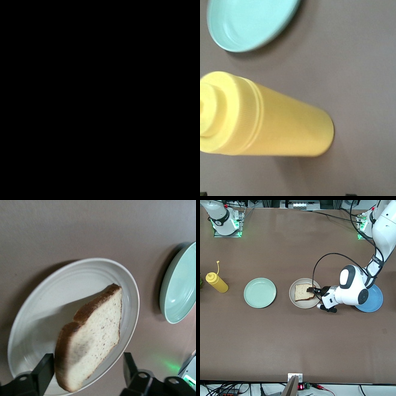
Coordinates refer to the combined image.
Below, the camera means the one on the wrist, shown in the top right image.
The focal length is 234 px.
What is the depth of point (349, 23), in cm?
30.2
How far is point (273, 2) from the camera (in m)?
0.371
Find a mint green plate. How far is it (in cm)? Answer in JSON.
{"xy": [253, 6], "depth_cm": 39.3}
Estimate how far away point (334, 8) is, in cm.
31.8
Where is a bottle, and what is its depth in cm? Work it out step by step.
Location: (257, 123)
Opposite edges: (205, 152), (235, 76)
Size in pixels = sqrt((235 - 205)^2 + (152 - 76)^2) = 82 px
Real size ≈ 5.8 cm
Depth = focal length * real size / size in pixels = 234 * 5.8 / 82 = 16.6 cm
